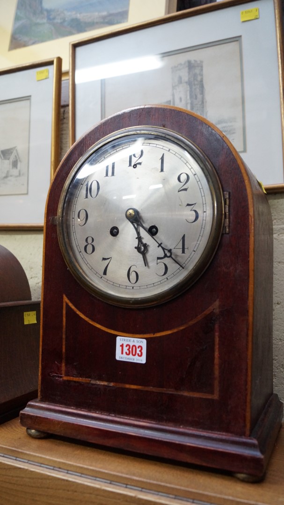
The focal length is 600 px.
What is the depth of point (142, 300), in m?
0.564
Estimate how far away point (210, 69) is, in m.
0.789
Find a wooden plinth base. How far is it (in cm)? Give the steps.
Pixel: (163, 436)
Edges: (20, 418), (271, 449)
Span in the image = √((271 − 20)² + (449 − 418)²) = 253 px
Actual span ≈ 23.1 cm
Distance from the camera = focal length × actual span ÷ span in the image = 600 × 23.1 ÷ 253 = 54.8 cm
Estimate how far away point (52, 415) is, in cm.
58.7
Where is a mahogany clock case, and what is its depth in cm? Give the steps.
Pixel: (179, 333)
Edges: (156, 454), (189, 113)
Span in the image = √((189 − 156)² + (454 − 113)²) = 343 px
Actual span ≈ 32.0 cm
Distance from the camera = focal length × actual span ÷ span in the image = 600 × 32.0 ÷ 343 = 56.0 cm
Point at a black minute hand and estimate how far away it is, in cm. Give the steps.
Pixel: (138, 221)
Edges: (127, 210), (181, 267)
Span in the image = √((181 − 127)² + (267 − 210)²) = 79 px
Actual span ≈ 7.6 cm
Distance from the camera = focal length × actual span ÷ span in the image = 600 × 7.6 ÷ 79 = 57.7 cm
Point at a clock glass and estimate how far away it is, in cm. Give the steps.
Pixel: (139, 217)
Edges: (111, 302), (170, 131)
Span in the image = √((170 − 111)² + (302 − 131)²) = 181 px
Actual span ≈ 17.5 cm
Distance from the camera = focal length × actual span ÷ span in the image = 600 × 17.5 ÷ 181 = 58.0 cm
